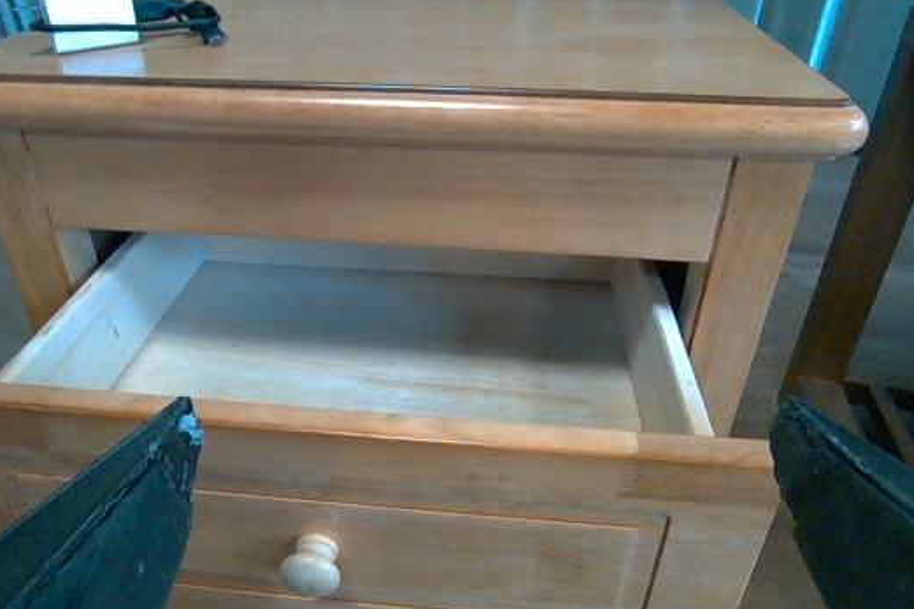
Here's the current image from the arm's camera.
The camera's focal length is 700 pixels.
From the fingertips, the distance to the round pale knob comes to 22.1 centimeters.
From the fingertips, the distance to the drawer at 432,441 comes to 16.9 centimeters.
